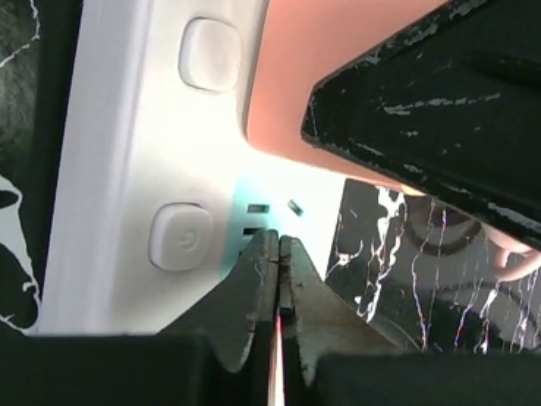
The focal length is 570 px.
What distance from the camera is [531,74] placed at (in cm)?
8.2

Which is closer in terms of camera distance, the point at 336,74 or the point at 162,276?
the point at 336,74

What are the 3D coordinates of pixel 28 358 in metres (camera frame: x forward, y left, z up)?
(0.035, 0.014, -0.009)

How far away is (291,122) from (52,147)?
0.06 meters

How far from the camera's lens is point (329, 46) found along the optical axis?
0.12 meters

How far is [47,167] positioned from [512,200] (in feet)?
0.35

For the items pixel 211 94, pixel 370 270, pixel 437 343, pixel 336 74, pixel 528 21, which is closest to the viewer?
pixel 528 21

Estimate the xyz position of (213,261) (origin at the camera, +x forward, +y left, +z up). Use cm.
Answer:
(14.4, 1.4, -1.4)

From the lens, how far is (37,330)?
14.7 cm

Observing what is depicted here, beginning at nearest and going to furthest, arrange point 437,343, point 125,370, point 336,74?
point 125,370
point 336,74
point 437,343

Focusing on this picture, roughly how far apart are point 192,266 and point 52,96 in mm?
52

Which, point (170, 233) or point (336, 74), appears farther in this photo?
point (170, 233)

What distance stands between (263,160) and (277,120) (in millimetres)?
19

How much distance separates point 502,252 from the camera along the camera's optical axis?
0.31 meters

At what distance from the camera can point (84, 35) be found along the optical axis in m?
0.12

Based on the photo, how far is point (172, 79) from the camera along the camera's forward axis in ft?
0.40

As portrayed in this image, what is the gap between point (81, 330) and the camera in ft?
0.43

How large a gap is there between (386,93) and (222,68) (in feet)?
0.14

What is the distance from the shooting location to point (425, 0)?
10.9 centimetres

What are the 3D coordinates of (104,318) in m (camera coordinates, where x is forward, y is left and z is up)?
(0.128, 0.037, -0.026)

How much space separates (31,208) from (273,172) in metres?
0.06

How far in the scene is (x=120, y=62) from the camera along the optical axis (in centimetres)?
11.7
